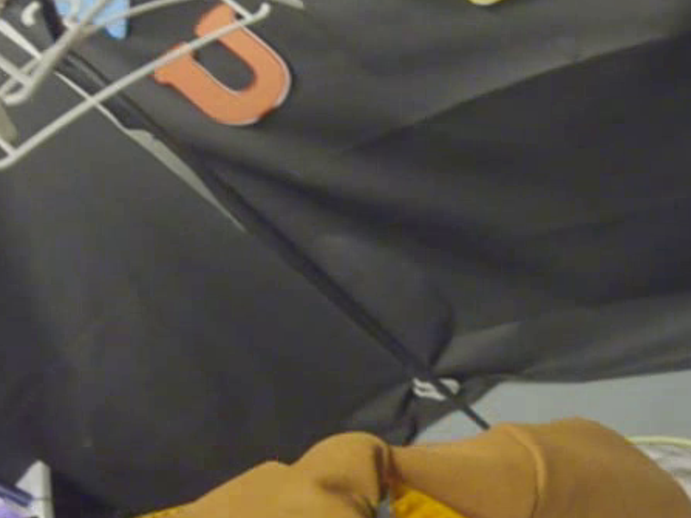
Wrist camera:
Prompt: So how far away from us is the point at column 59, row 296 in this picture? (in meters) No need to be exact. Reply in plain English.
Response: The distance between the lens and the point at column 59, row 296 is 1.05 m.

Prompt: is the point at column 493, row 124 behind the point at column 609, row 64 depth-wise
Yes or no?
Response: yes

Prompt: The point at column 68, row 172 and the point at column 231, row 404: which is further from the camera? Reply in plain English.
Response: Of the pair the point at column 68, row 172 and the point at column 231, row 404, the one farther out is the point at column 231, row 404.

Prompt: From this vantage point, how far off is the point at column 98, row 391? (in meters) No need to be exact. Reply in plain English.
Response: The point at column 98, row 391 is at a depth of 1.08 m.

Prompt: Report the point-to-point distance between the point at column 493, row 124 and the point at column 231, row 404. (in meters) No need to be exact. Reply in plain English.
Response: The Euclidean distance from the point at column 493, row 124 to the point at column 231, row 404 measures 1.02 m.

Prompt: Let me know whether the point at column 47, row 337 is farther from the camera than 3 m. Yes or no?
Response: no

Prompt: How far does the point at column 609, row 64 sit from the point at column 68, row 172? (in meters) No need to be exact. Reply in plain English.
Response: Going straight from the point at column 68, row 172 to the point at column 609, row 64 covers 1.05 m.

